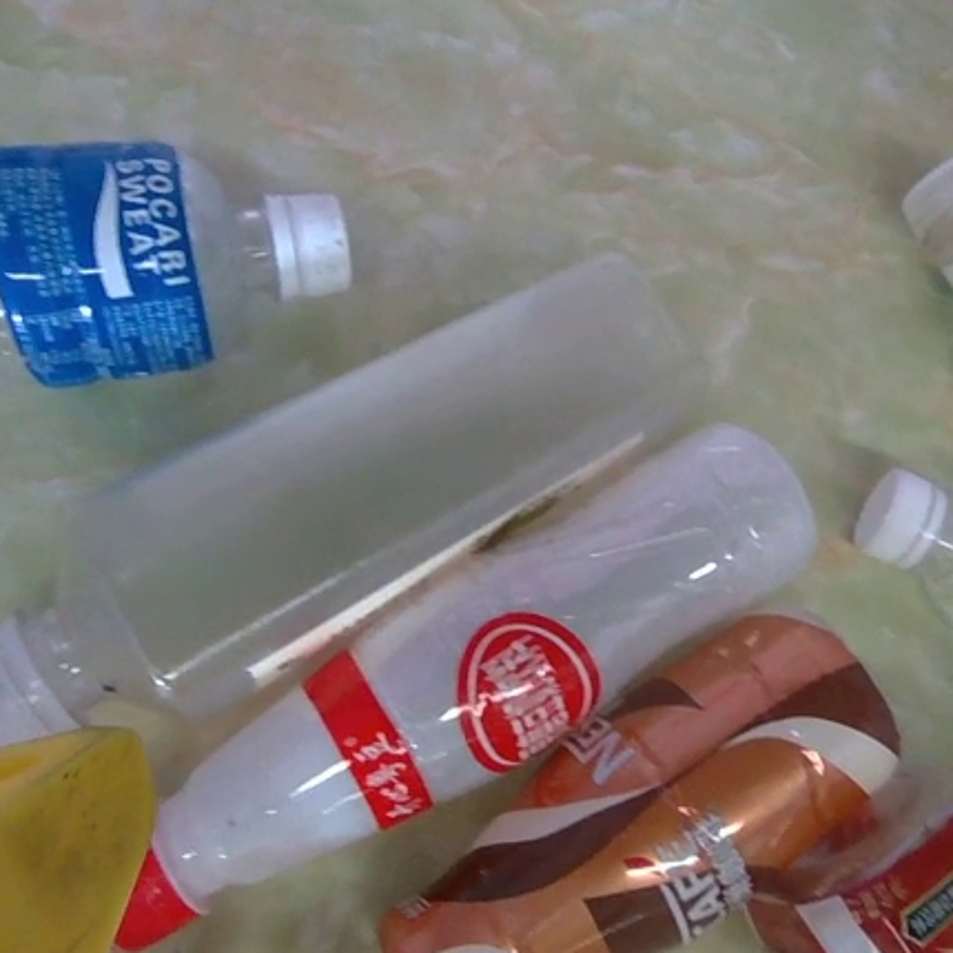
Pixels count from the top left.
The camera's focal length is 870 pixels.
From the camera's viewpoint, should the white cap located at (x=309, y=222) be moved right or left to close the sideways gap to the white red-capped bottle located at (x=479, y=672)?

right

After turning the image a quarter turn clockwise, would the frosted bottle located at (x=240, y=555) sit below or above the white red-capped bottle located at (x=479, y=672)?

above

To drag the white cap located at (x=309, y=222) toward the middle of the image, which side of it do you hold, left or right?

right

If you resized a life-size image of the white cap located at (x=309, y=222) to match the actual dimensions of the frosted bottle located at (x=240, y=555), would you be enlarging it?

yes

In a smallest-to-largest lineup, would putting the frosted bottle located at (x=240, y=555) before the white cap located at (x=309, y=222) be a mistake?

yes

